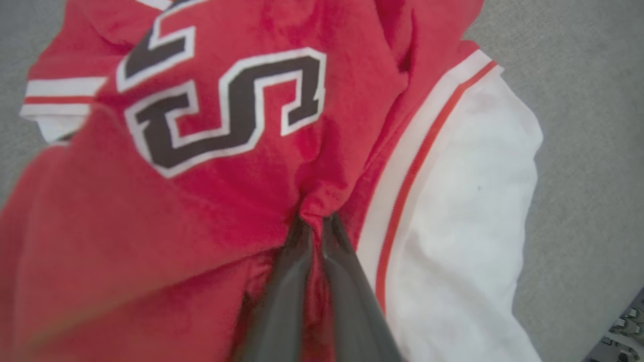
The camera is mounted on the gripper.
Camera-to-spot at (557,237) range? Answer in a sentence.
The depth is 14.3 cm.
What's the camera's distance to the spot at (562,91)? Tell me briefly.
Looks like 15.4 cm.
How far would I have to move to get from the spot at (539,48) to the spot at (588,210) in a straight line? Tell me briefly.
Straight line: 10.9 cm.
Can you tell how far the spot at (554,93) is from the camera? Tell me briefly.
Depth: 15.2 cm.
